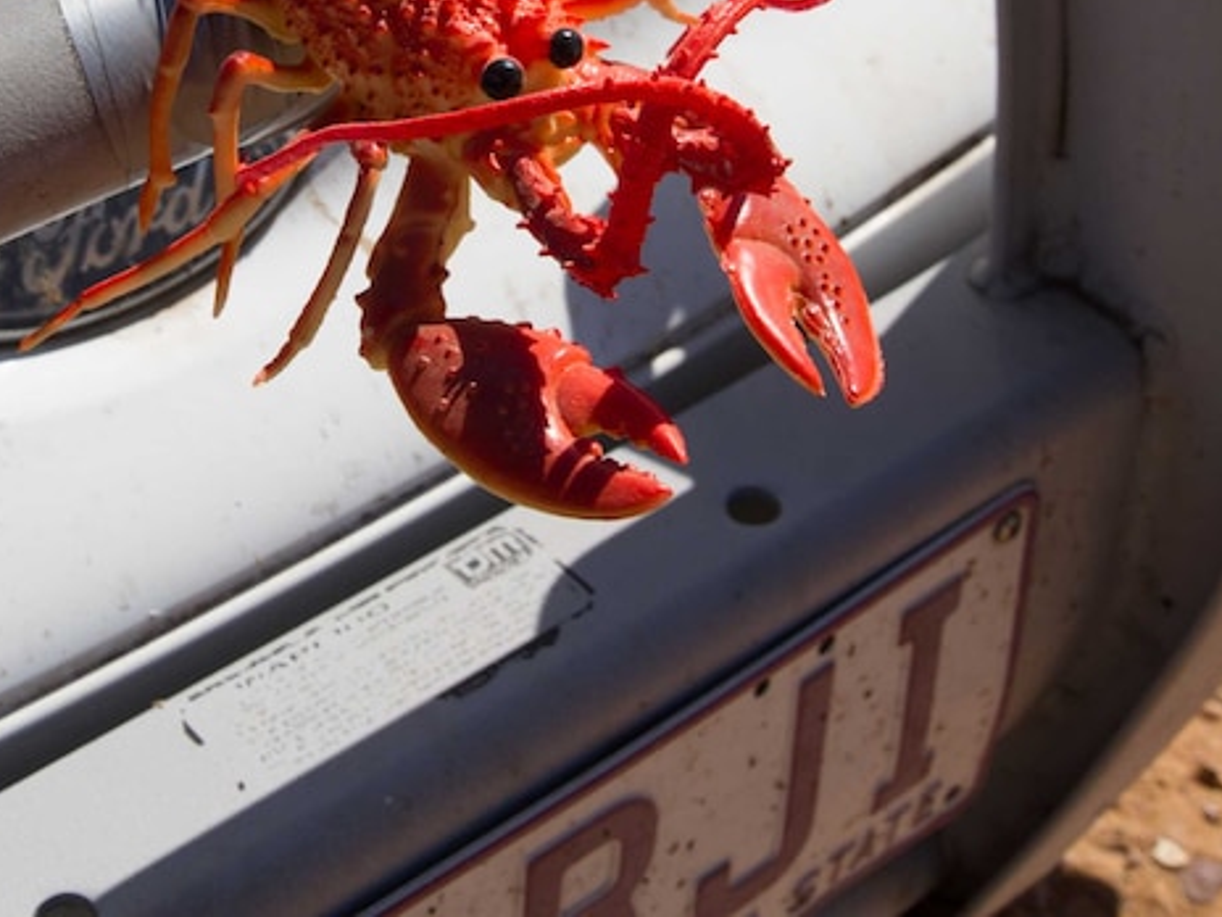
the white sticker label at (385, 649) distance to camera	1.142m
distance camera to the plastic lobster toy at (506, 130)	0.932m
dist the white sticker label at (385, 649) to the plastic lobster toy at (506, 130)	0.266m
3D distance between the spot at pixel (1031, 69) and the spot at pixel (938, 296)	0.088m
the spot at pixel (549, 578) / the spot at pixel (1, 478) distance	0.177m
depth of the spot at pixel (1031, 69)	1.310m
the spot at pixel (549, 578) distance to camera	1.174m
